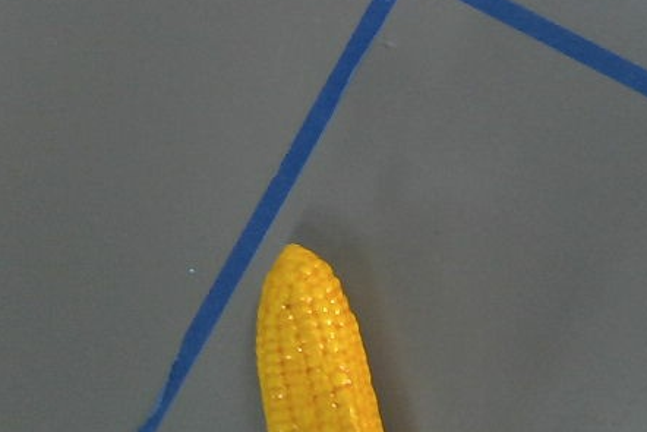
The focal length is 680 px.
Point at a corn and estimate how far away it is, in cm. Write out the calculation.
Pixel: (319, 401)
Opposite edges: (260, 376), (367, 359)
Size in the image = √((367 - 260)² + (376 - 359)²) = 108 px
True size ≈ 4.3 cm
Depth = focal length · true size / size in the image = 680 · 4.3 / 108 = 27.1 cm
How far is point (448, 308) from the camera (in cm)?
28.2
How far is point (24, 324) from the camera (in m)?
0.306
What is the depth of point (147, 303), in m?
0.299
